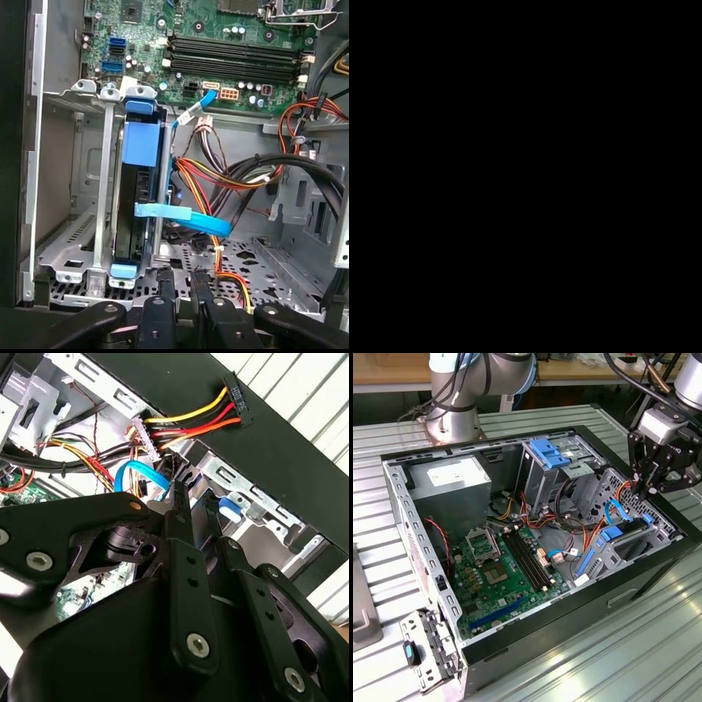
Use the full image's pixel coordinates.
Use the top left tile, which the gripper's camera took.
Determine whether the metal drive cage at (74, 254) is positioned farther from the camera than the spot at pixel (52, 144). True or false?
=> false
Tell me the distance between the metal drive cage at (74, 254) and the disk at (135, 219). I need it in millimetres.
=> Somewhere around 63mm.
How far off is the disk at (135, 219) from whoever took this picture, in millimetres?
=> It's roughly 189mm from the lens.
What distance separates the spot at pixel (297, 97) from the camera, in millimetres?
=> Around 322mm.
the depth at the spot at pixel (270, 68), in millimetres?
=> Looks like 313mm.
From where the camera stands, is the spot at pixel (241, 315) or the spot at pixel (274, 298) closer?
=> Closer: the spot at pixel (241, 315)
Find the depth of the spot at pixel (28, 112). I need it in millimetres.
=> It's roughly 163mm from the lens.
